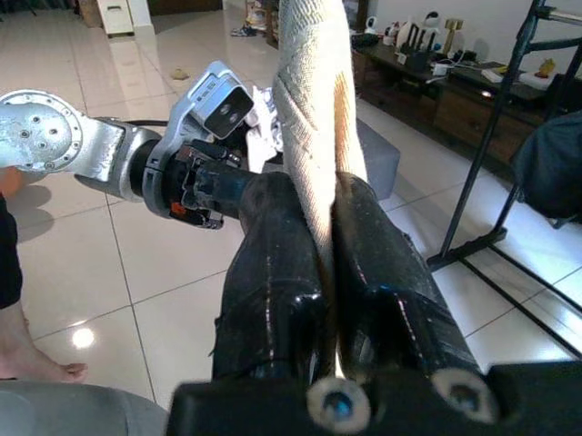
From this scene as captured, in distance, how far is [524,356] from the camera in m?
0.939

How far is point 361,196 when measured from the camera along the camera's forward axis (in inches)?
2.86

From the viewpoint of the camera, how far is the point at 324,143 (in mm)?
69

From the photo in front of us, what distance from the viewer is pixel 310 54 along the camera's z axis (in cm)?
7.0

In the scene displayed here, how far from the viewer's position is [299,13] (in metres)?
0.071

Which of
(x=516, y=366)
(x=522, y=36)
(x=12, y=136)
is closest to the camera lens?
(x=516, y=366)

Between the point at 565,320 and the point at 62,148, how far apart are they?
49.52 inches

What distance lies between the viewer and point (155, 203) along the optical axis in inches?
10.70

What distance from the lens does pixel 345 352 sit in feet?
0.221

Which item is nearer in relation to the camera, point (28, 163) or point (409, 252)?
point (409, 252)

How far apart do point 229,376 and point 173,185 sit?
0.711 feet

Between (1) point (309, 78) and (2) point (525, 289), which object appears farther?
(2) point (525, 289)

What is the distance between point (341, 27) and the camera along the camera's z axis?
75mm

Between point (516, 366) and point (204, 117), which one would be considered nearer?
point (516, 366)

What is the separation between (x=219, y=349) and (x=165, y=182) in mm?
218

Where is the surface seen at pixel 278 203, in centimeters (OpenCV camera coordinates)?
(-0.2, -0.2, 7.0)

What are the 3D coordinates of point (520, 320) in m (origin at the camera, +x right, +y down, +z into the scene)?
(0.650, 0.307, 1.022)

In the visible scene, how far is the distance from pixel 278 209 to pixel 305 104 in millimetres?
20

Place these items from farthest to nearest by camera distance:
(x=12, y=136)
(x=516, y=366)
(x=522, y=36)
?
(x=522, y=36)
(x=12, y=136)
(x=516, y=366)

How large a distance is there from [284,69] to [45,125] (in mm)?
245

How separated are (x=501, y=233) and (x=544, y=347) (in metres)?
0.388

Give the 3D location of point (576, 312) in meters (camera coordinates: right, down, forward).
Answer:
(0.824, 0.289, 1.041)

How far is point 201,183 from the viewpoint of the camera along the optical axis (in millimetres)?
245
